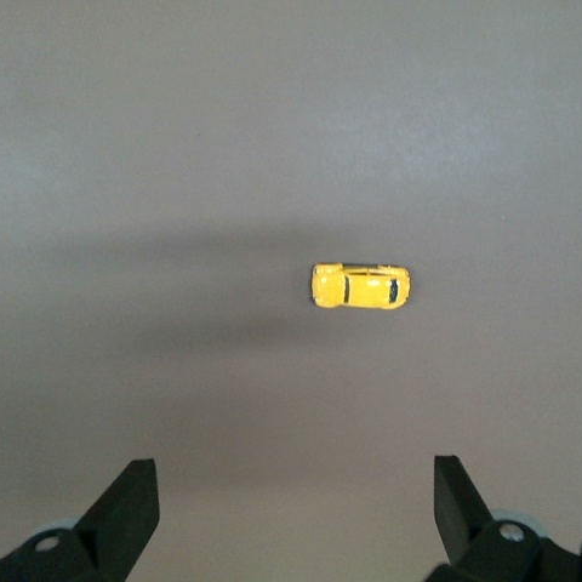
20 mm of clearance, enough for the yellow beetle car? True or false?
False
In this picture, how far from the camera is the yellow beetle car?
About 501 mm
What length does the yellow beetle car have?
About 105 mm
